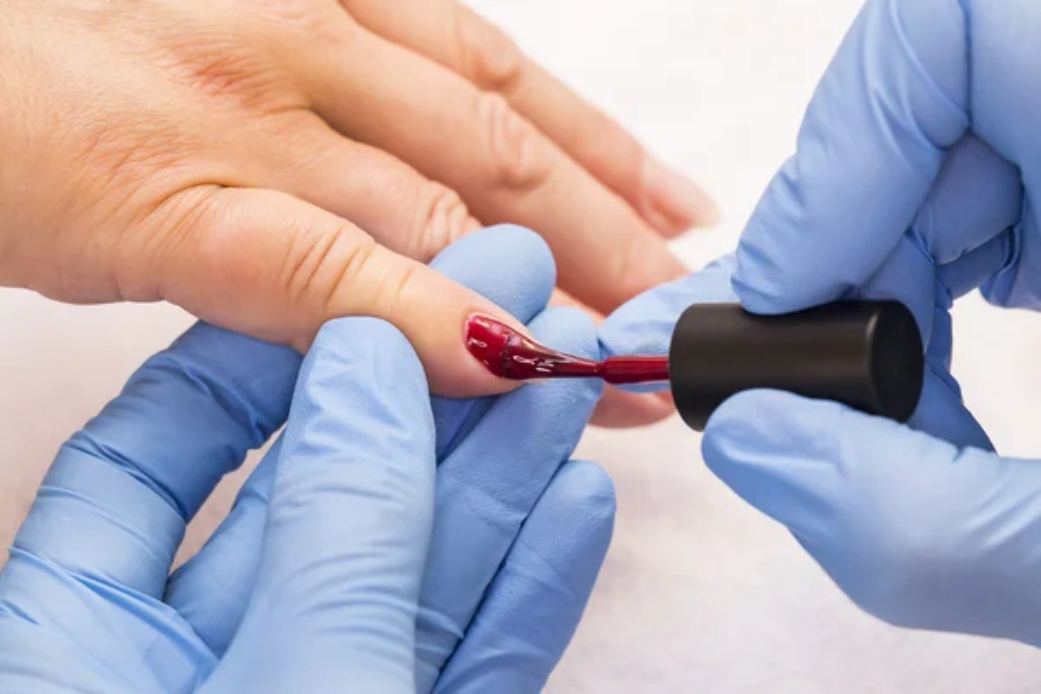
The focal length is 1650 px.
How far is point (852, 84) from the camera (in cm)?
22.5
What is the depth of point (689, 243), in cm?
31.6
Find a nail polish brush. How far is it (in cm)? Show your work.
Position in the image: (745, 356)
Edges: (471, 353), (922, 356)
Span in pixels = √((922 − 471)² + (356 − 353)²) = 451 px
Physical span ≈ 6.0 cm
Distance from the camera = focal length × physical span / span in pixels = 1650 × 6.0 / 451 = 22.0 cm
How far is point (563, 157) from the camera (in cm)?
30.4
